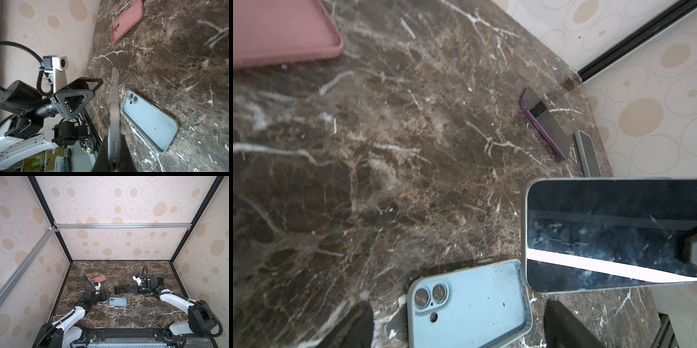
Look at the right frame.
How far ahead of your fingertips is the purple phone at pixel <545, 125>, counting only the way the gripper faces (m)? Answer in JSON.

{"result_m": 0.357}

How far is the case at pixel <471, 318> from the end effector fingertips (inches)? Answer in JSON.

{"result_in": 5.2}

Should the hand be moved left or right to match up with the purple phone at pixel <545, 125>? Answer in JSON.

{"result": "right"}

